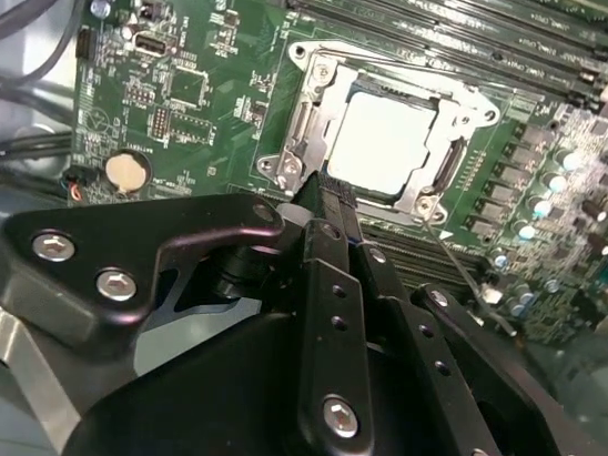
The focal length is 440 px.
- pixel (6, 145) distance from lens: 0.226m
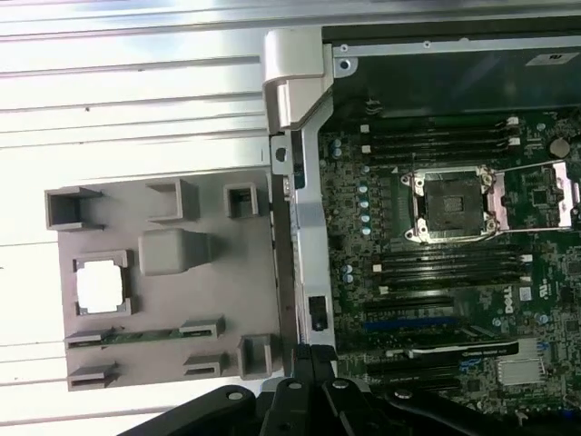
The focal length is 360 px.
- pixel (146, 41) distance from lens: 0.382m
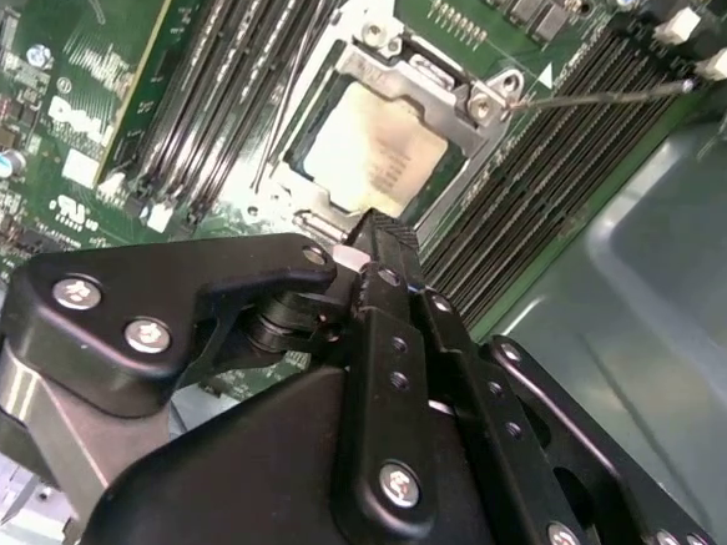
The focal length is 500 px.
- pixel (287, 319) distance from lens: 0.112m
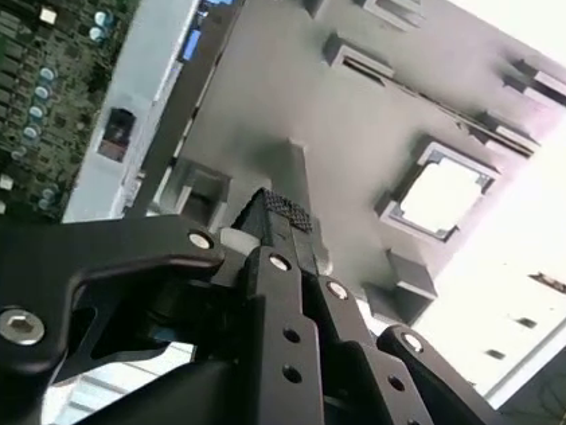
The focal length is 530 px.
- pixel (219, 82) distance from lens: 0.346m
